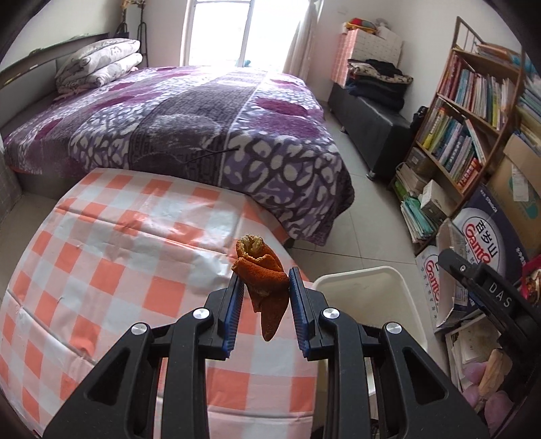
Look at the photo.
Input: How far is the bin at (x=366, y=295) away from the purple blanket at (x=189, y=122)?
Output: 23.7 in
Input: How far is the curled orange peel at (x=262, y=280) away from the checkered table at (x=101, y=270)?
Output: 12.6 in
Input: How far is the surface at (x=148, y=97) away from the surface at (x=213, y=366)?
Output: 33.2 in
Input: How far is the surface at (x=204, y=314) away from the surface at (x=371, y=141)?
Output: 51.4 in
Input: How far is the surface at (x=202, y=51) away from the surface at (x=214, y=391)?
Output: 110.3 in
